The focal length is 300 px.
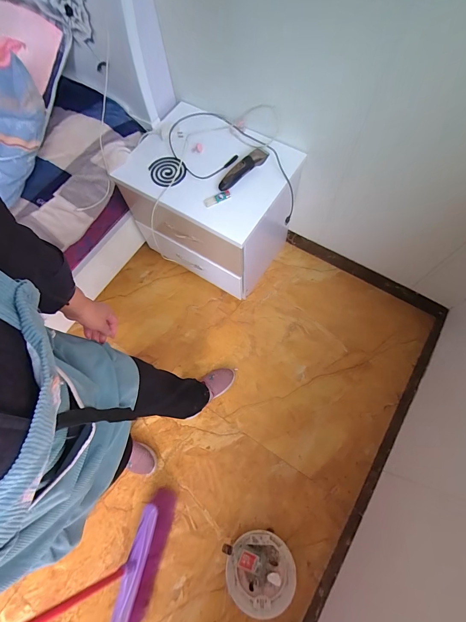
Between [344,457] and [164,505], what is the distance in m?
0.61

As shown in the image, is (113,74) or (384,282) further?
(384,282)

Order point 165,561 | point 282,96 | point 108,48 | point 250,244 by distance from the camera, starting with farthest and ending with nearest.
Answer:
point 250,244 > point 165,561 > point 108,48 > point 282,96

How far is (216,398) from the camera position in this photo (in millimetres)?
1101

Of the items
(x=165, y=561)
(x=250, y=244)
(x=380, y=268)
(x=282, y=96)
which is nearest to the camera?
(x=282, y=96)

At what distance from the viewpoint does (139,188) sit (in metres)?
0.89

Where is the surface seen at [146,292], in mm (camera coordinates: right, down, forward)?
(-375, -79, 1287)

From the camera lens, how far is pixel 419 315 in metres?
1.12

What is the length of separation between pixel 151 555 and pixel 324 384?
764 millimetres

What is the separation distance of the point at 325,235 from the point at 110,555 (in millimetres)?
1307

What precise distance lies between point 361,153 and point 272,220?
45.3 cm

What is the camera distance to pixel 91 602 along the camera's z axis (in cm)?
90.3

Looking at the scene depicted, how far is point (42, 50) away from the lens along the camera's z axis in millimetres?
841

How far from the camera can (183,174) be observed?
35.49 inches

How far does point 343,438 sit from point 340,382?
0.19 metres

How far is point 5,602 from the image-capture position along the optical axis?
0.91 meters

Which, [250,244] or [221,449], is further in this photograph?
[250,244]

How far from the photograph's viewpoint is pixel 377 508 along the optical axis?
91.0cm

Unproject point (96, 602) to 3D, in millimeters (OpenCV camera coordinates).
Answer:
(-414, 885, 904)

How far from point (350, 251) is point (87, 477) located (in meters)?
1.06

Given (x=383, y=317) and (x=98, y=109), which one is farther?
(x=383, y=317)

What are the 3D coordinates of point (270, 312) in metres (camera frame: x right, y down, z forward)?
(0.154, 0.006, 1.208)

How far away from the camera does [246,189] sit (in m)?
0.84
